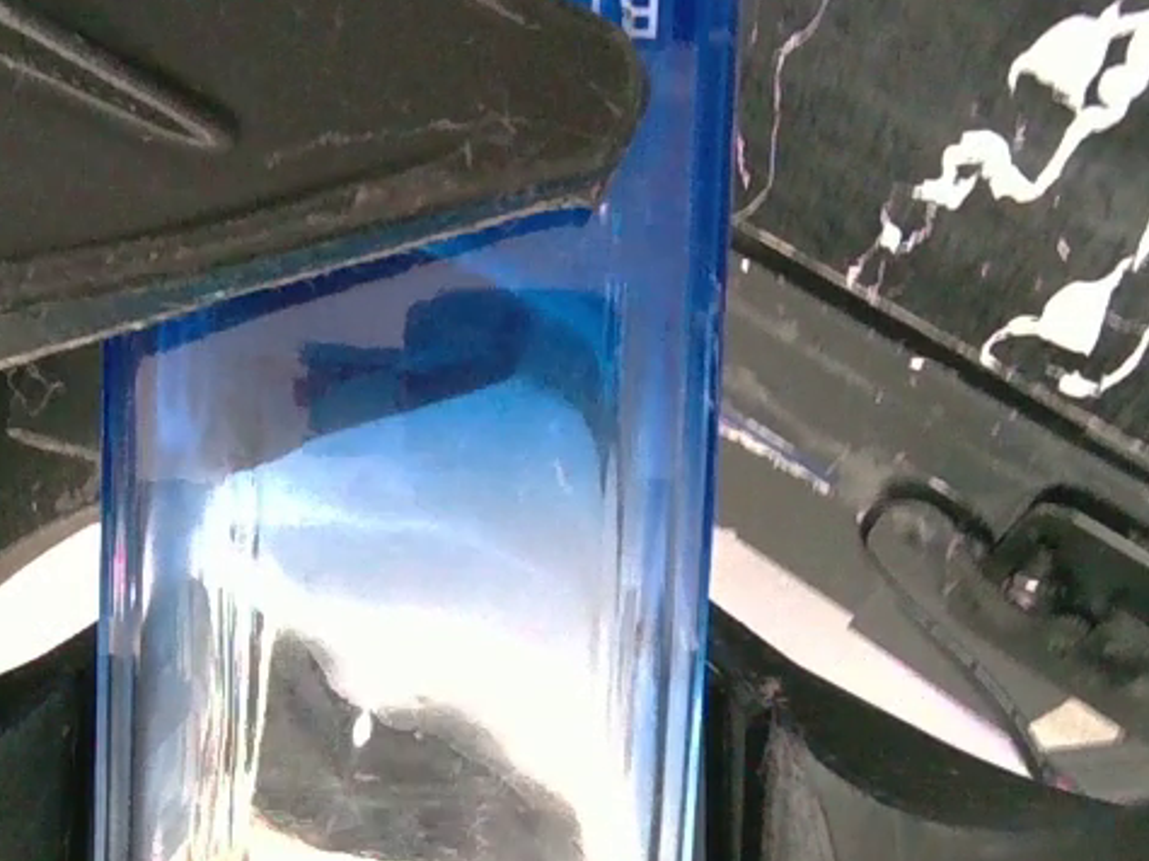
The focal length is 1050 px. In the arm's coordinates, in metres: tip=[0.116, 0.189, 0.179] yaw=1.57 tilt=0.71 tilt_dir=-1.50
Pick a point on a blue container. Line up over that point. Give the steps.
Blue container: pixel (402, 659)
Spot straight below the gripper: (932, 94)
Offset right in the picture ≈ 0.019 m, after correcting for the viewing angle (in raw pixels, the point is left of the landing spot)
Offset up in the picture ≈ 0.039 m, after correcting for the viewing angle (in raw pixels, the point is below the landing spot)
Picture right, in the arm's axes = (cos(yaw), sin(yaw)) = (cos(1.57), sin(1.57)) = (0.001, 1.000)
Picture up, in the arm's axes = (-sin(yaw), cos(yaw)) = (-1.000, 0.001)
Move = offset right × picture right + offset up × picture up = 0.019 × (0.001, 1.000) + 0.039 × (-1.000, 0.001) = (-0.039, 0.019) m
New position = tip + move = (0.116, 0.189) + (-0.039, 0.019) = (0.077, 0.208) m
Distance to move = √((-0.039)² + 0.019²) = 0.043 m
Lined up already (within 0.02 m)? 0.043 ≥ 0.02, so no
